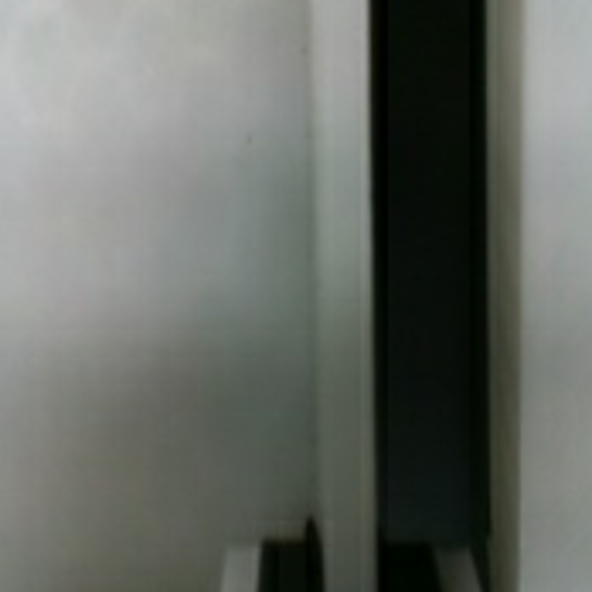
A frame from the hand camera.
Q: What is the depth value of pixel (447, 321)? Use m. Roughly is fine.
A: About 0.12 metres.
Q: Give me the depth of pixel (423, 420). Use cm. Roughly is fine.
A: About 13 centimetres.
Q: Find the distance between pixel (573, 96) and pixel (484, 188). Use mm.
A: About 34 millimetres.
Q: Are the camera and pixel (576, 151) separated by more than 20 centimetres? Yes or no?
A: No.
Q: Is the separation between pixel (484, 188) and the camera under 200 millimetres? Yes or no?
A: Yes.
